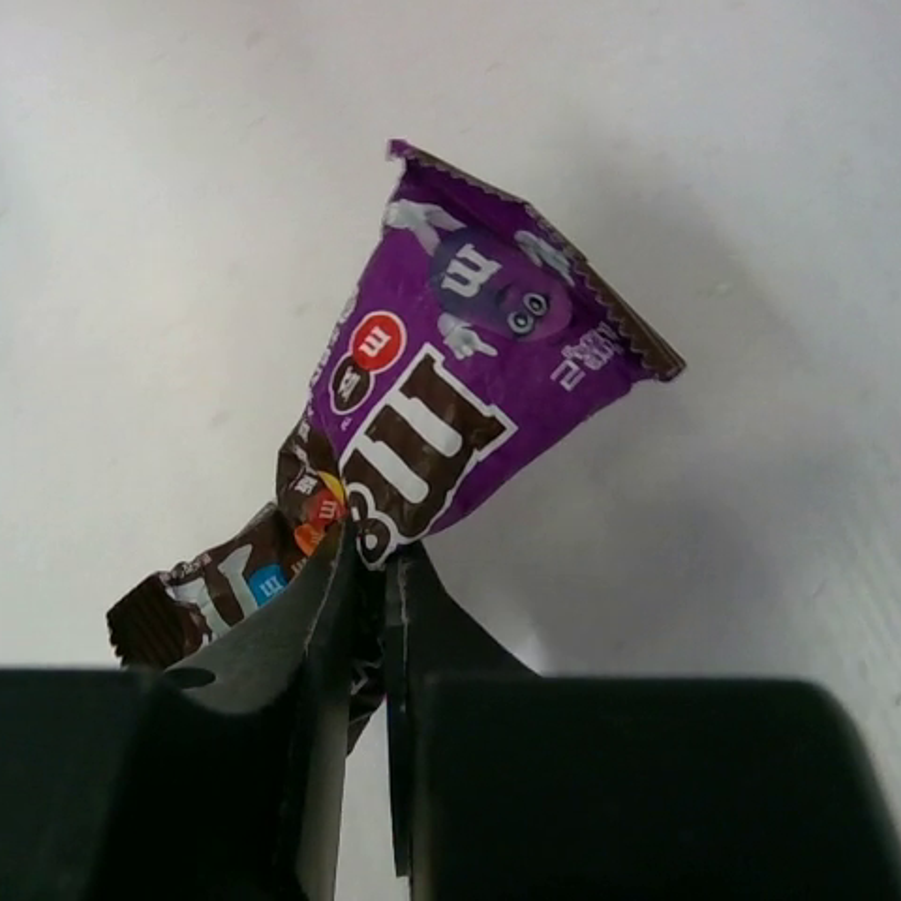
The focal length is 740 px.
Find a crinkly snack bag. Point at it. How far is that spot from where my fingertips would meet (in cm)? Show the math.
Where the fingertips would meet: pixel (376, 543), depth ≈ 14.9 cm
Crinkly snack bag: pixel (479, 338), depth ≈ 12.4 cm
Ahead = object depth − fingertip depth = 12.4 − 14.9 = -2.5 cm
Right of the fingertips ≈ 1.8 cm
Down from the fingertips ≈ -3.7 cm
Total distance = √(ahead² + right² + down²) = √((-2.5)² + 1.8² + (-3.7)²) = 4.8 cm
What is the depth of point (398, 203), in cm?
13.4
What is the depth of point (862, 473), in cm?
16.4
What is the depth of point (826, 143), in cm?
17.1
